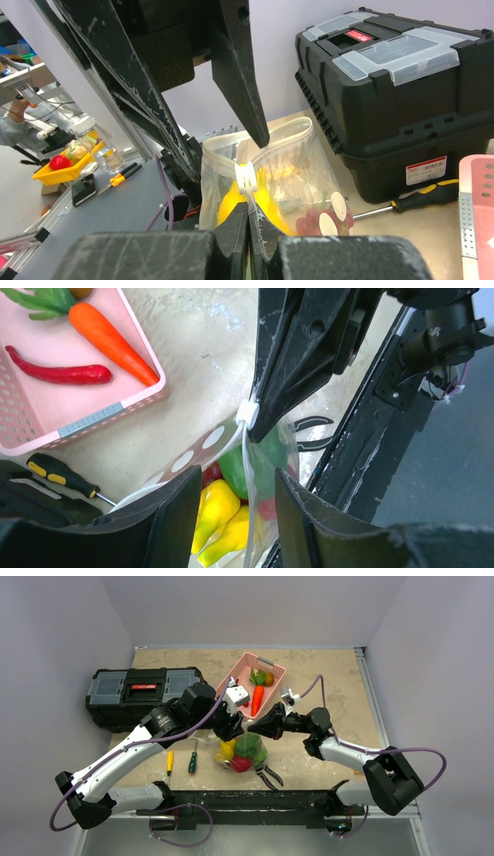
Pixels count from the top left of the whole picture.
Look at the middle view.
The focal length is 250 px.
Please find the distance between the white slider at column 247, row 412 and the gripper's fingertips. about 4 centimetres
